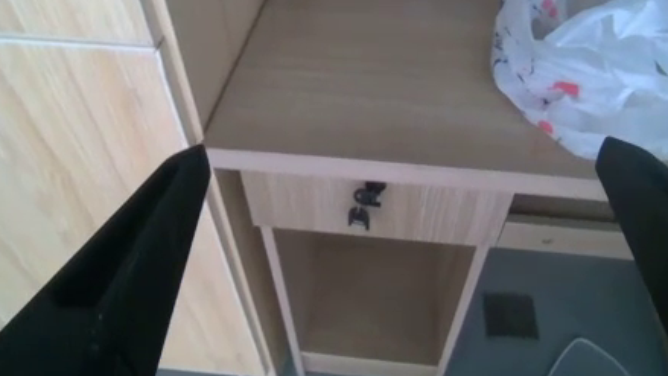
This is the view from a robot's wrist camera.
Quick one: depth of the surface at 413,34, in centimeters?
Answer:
Roughly 58 cm from the viewpoint.
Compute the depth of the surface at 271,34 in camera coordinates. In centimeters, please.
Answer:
59 cm or so.
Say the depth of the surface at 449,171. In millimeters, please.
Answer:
Approximately 457 mm.
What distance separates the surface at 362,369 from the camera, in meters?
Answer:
Roughly 0.94 m.
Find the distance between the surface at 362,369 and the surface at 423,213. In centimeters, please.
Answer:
It's about 52 cm.
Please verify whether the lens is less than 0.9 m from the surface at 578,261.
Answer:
No.
